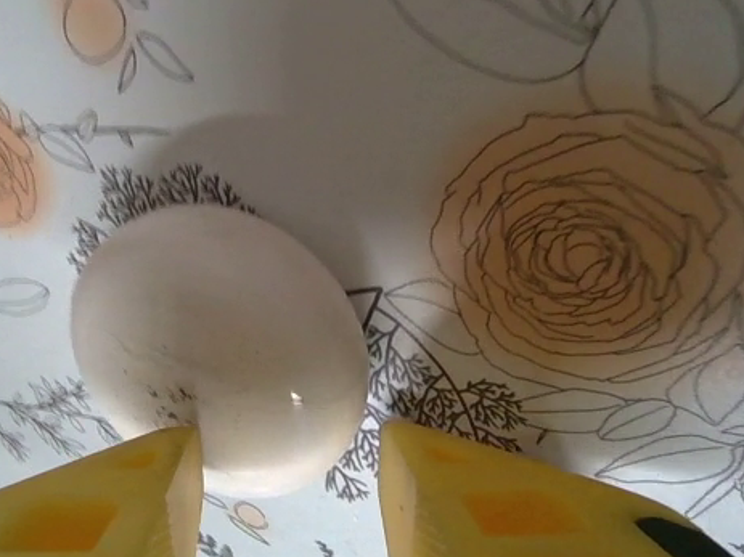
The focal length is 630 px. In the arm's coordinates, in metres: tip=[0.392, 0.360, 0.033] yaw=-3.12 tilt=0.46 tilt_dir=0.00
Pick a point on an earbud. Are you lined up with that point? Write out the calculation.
Earbud: pixel (220, 344)
Where the gripper would land: (290, 453)
Gap right in the image: about -0.009 m
Gap up in the image: about 0.019 m
Image right, in the arm's axes = (cos(yaw), sin(yaw)) = (cos(-3.12), sin(-3.12)) = (-1.000, -0.022)
Image up, in the arm's axes = (-sin(yaw), cos(yaw)) = (0.022, -1.000)
Move = gap right * image right + gap up * image up = -0.009 * (-1.000, -0.022) + 0.019 * (0.022, -1.000) = (0.009, -0.019) m
Goal = tip + move = (0.392, 0.360) + (0.009, -0.019) = (0.401, 0.341) m
Length of the move = sqrt(0.009^2 + (-0.019)^2) = 0.021 m
Lined up (within 0.02 m)? 0.021 >= 0.02, so no
